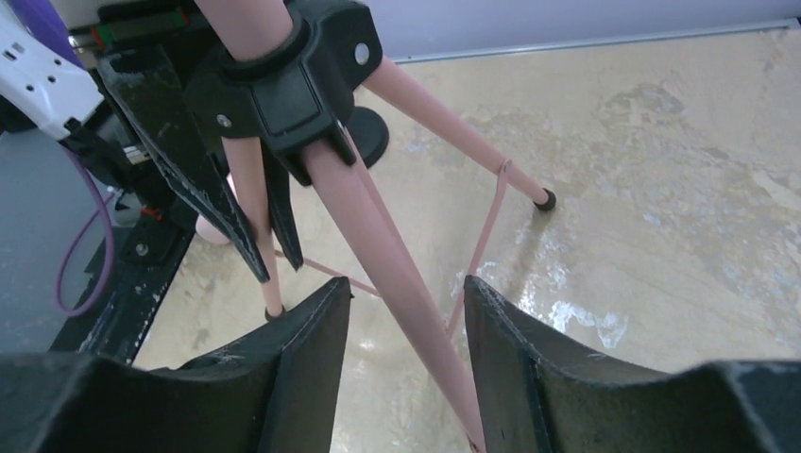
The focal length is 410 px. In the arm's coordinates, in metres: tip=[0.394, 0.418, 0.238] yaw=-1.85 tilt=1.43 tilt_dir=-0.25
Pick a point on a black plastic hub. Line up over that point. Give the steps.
Black plastic hub: pixel (283, 85)
Spot straight below the gripper: (402, 304)
Error right in the picture ≈ -0.017 m
Error up in the picture ≈ 0.033 m
Picture right, in the arm's axes = (cos(yaw), sin(yaw)) = (cos(-1.85), sin(-1.85)) = (-0.276, -0.961)
Picture up, in the arm's axes = (-sin(yaw), cos(yaw)) = (0.961, -0.276)
Move = error right × picture right + error up × picture up = -0.017 × (-0.276, -0.961) + 0.033 × (0.961, -0.276) = (0.036, 0.007) m
Goal = tip + move = (0.394, 0.418) + (0.036, 0.007) = (0.430, 0.425) m
Distance to move = √(0.036² + 0.007²) = 0.037 m
Lined up already (within 0.02 m)? 0.037 ≥ 0.02, so no
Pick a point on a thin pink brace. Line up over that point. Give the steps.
Thin pink brace: pixel (485, 233)
Spot straight below the gripper: (402, 304)
Error right in the picture ≈ 0.037 m
Error up in the picture ≈ 0.164 m
Picture right, in the arm's axes = (cos(yaw), sin(yaw)) = (cos(-1.85), sin(-1.85)) = (-0.276, -0.961)
Picture up, in the arm's axes = (-sin(yaw), cos(yaw)) = (0.961, -0.276)
Move = error right × picture right + error up × picture up = 0.037 × (-0.276, -0.961) + 0.164 × (0.961, -0.276) = (0.147, -0.081) m
Goal = tip + move = (0.394, 0.418) + (0.147, -0.081) = (0.541, 0.337) m
Distance to move = √(0.147² + (-0.081)²) = 0.168 m
Lined up already (within 0.02 m)? 0.168 ≥ 0.02, so no
